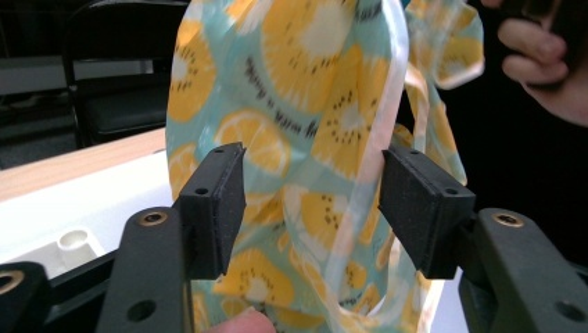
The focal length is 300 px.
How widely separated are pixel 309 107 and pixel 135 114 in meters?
0.96

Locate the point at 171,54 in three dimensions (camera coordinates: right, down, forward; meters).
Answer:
(-0.378, -0.345, 0.924)

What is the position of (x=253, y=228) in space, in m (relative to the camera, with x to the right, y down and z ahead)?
(-0.022, 0.033, 0.162)

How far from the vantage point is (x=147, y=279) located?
0.181 feet

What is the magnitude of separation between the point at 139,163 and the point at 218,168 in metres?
0.36

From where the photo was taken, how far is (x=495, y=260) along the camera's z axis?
61 millimetres

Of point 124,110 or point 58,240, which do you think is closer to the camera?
point 58,240

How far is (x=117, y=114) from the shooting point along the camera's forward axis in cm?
92.3

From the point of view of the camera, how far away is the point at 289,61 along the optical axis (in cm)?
14.3

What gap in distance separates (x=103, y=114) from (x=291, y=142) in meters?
0.97

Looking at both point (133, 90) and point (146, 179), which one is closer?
point (146, 179)

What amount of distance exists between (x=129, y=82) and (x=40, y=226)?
0.97 meters

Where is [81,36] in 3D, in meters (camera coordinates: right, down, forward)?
(-0.522, -0.319, 0.732)

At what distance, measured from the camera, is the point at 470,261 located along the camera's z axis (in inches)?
2.87

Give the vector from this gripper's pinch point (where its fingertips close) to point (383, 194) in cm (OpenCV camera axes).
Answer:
(2.3, 0.9, 0.0)

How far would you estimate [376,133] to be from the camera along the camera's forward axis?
0.10 m

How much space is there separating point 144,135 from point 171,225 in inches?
18.96

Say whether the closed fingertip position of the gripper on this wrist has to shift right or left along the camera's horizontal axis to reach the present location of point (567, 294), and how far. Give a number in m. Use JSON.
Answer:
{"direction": "right", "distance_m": 0.038}

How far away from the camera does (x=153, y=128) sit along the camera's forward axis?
0.96 metres

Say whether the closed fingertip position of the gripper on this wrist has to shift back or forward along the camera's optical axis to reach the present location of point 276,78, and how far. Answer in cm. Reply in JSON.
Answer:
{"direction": "forward", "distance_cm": 3.5}

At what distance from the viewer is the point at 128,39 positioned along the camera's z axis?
2.618ft

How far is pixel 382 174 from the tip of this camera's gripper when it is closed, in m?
0.02

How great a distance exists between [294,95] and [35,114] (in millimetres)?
1999

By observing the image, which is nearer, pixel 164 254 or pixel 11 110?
pixel 164 254

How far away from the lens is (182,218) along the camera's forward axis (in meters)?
0.08

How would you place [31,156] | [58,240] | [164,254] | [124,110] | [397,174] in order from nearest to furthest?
1. [164,254]
2. [397,174]
3. [58,240]
4. [124,110]
5. [31,156]

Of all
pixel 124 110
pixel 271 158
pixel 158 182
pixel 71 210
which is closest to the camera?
pixel 271 158
